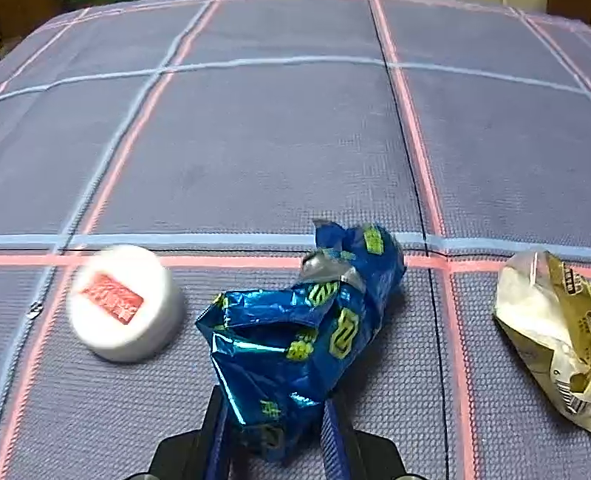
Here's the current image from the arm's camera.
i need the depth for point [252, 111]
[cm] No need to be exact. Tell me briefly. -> Roughly 25 cm from the viewpoint.
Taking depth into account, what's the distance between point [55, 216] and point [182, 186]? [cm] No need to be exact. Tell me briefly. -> Roughly 6 cm in a straight line.
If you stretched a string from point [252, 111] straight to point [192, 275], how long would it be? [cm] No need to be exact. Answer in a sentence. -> It's about 12 cm.
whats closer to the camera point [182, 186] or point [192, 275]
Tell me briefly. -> point [192, 275]
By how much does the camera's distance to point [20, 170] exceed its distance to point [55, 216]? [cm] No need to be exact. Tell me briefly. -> Looks like 3 cm.
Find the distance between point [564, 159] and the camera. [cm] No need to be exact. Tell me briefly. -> Maybe 22 cm.
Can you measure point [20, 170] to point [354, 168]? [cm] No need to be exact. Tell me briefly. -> Around 18 cm.
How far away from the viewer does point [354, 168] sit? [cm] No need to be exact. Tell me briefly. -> Somewhere near 21 cm.
